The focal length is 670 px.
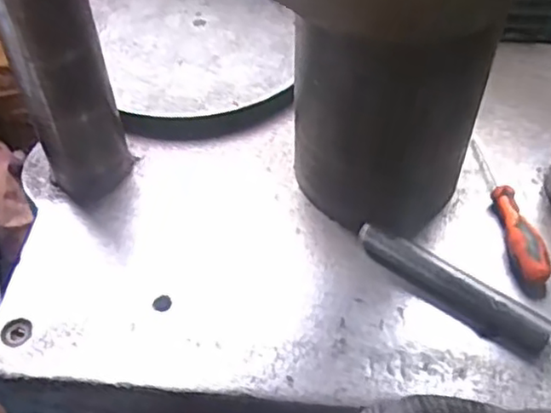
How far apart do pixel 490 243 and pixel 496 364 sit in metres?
0.10

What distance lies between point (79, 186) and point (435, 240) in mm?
285

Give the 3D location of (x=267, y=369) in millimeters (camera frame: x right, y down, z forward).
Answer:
(-5, 107, 437)

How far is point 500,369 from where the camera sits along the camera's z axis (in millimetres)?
435

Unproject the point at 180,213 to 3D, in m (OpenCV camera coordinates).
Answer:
(-0.075, 0.005, 0.528)

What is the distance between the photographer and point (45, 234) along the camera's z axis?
507mm

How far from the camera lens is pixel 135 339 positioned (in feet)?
1.50

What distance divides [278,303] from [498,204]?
18.4 cm

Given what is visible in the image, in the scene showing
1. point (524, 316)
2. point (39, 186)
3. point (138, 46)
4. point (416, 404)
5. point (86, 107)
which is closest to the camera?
point (416, 404)

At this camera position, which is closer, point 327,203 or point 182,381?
point 182,381

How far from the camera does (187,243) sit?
0.51 metres

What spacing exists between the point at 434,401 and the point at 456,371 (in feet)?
0.61

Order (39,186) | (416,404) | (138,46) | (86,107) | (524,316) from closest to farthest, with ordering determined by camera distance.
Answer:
(416,404)
(524,316)
(86,107)
(39,186)
(138,46)

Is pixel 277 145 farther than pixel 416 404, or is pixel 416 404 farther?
pixel 277 145

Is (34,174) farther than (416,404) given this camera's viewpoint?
Yes

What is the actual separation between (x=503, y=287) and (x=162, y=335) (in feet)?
0.81

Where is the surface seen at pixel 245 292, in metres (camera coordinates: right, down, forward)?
(-0.022, 0.062, 0.479)

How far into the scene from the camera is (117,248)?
0.51m

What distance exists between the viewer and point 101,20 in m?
0.67

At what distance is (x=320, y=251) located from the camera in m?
0.50

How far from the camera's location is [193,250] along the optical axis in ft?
1.65

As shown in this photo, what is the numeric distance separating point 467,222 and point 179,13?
1.158 feet

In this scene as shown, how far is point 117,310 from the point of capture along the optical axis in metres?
0.47
